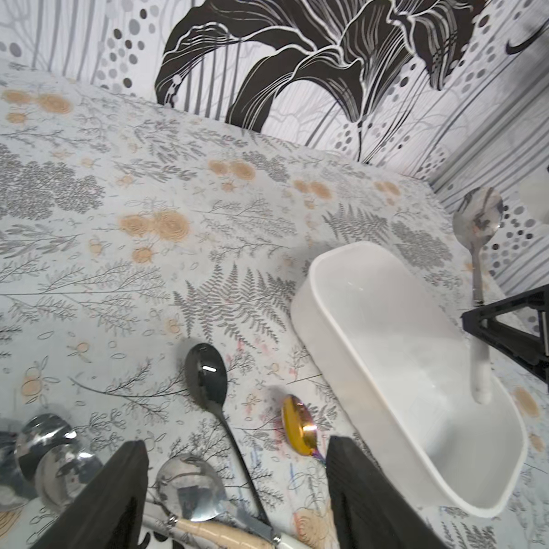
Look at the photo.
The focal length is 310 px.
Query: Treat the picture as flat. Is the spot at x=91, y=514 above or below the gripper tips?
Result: below
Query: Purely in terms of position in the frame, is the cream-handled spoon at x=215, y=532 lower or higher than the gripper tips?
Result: lower
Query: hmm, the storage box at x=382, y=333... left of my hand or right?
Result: right
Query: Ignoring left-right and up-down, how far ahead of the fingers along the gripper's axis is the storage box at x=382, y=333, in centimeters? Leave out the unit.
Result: 25.4
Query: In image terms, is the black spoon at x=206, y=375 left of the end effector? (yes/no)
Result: yes
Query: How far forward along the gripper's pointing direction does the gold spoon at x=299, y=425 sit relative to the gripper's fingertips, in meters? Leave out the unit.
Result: 0.121
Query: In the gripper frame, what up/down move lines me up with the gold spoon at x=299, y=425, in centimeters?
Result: 14.0 down
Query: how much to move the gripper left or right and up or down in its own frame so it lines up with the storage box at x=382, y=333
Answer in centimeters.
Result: 18.8 to the right / 14.8 down
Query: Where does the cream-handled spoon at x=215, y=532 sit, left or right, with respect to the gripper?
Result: left
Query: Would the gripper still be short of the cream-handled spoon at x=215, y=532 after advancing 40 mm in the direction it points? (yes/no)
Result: yes
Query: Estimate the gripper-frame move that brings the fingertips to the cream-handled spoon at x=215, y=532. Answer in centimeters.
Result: 1.2 to the left / 16.0 down / 5.5 forward
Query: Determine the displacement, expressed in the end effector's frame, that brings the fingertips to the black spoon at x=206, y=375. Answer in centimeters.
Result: 2.2 to the left / 9.6 down / 13.0 forward
